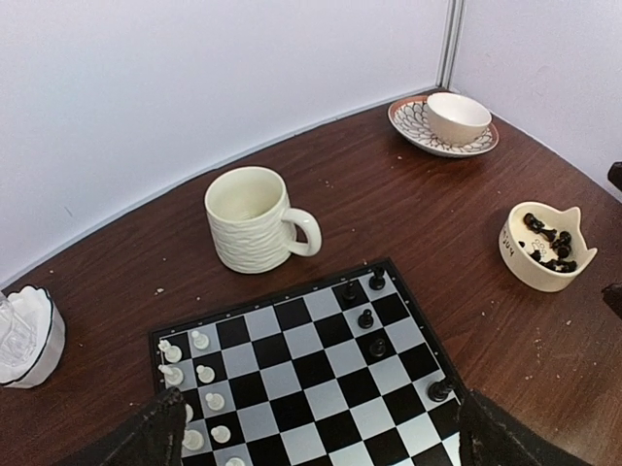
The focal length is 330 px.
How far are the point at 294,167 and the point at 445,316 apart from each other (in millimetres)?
319

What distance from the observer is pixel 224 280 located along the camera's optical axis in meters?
0.375

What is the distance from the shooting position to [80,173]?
15.50 inches

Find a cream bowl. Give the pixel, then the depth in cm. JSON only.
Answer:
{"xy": [544, 248], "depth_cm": 37.8}

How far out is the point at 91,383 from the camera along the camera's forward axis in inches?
11.14

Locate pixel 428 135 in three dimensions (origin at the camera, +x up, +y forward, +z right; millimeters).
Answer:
(194, 549, 196)

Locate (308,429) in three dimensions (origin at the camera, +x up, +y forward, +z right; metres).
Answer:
(-0.162, 0.252, -0.010)

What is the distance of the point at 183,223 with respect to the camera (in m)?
0.436

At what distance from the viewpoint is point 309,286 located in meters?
0.347

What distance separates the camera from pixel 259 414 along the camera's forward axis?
0.261m

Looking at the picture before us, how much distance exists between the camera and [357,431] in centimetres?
25.0

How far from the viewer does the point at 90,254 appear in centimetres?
40.3

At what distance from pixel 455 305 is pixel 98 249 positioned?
19.22 inches

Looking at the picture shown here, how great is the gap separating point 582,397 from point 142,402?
0.477m

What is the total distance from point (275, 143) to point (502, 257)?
16.56 inches

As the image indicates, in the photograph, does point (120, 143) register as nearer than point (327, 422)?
No

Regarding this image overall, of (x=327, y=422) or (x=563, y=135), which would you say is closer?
(x=327, y=422)

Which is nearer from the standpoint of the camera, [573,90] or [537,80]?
[573,90]
